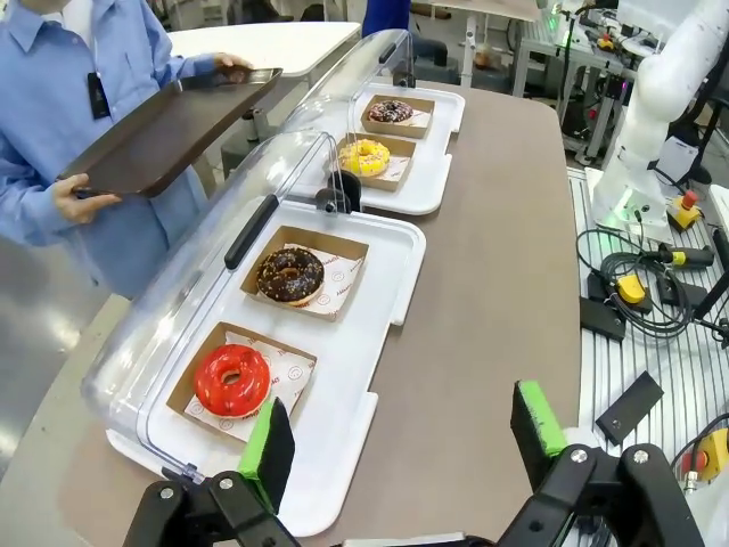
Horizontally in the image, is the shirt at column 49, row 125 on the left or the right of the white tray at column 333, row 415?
Left
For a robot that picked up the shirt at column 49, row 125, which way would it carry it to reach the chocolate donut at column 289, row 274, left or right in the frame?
Right
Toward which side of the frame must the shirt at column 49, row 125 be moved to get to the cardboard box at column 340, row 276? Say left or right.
Right
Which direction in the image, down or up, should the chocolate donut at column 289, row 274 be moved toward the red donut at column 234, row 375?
Down
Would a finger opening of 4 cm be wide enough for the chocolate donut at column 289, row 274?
No
